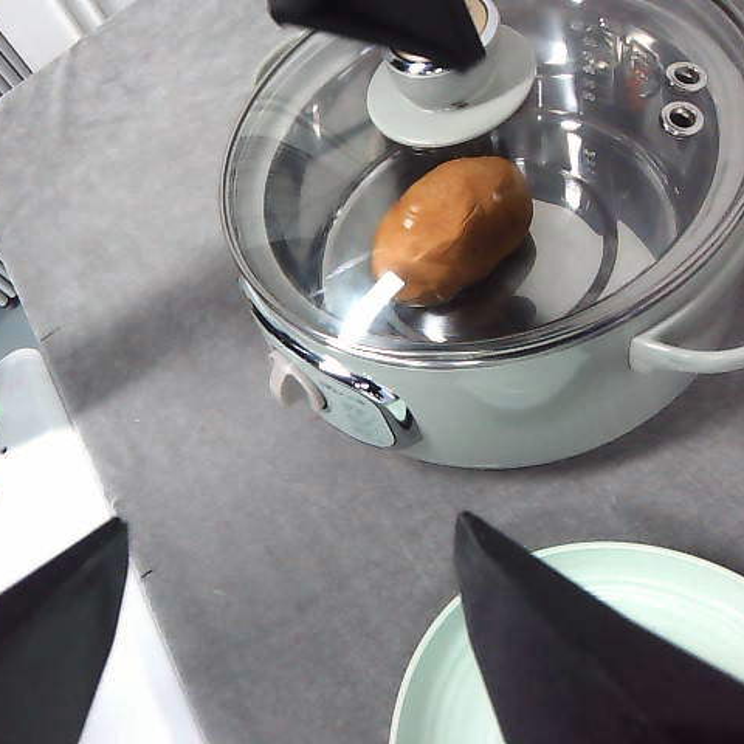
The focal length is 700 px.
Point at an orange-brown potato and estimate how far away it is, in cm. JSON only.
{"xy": [453, 230], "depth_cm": 34.3}
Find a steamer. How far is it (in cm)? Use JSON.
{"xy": [510, 403], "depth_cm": 29.5}
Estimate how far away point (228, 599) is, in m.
0.40
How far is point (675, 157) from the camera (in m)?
0.33
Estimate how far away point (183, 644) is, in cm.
40.1
